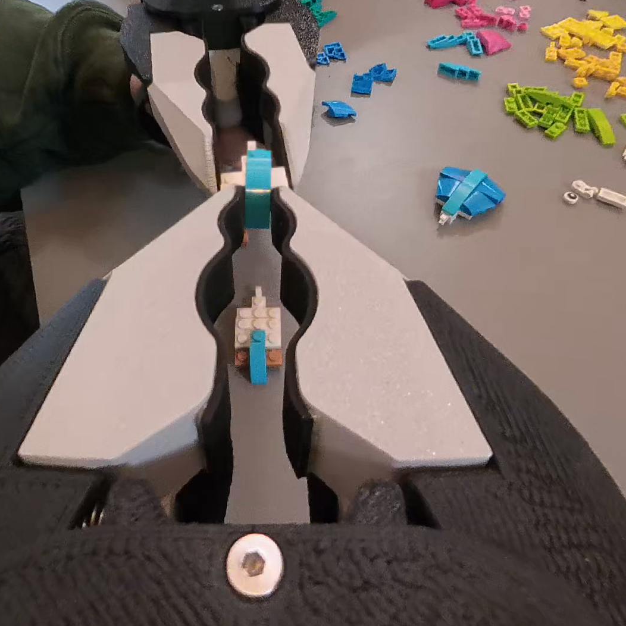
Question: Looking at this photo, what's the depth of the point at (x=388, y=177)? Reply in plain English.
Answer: From the viewpoint of this photo, the point at (x=388, y=177) is 33 centimetres away.

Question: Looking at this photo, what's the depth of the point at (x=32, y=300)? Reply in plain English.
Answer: From the viewpoint of this photo, the point at (x=32, y=300) is 45 centimetres away.

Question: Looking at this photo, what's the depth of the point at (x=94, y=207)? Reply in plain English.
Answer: From the viewpoint of this photo, the point at (x=94, y=207) is 30 centimetres away.

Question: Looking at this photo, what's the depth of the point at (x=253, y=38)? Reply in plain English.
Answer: From the viewpoint of this photo, the point at (x=253, y=38) is 20 centimetres away.

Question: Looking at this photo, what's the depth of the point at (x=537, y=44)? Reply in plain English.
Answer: From the viewpoint of this photo, the point at (x=537, y=44) is 41 centimetres away.

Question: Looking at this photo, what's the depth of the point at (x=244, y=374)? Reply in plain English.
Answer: From the viewpoint of this photo, the point at (x=244, y=374) is 25 centimetres away.

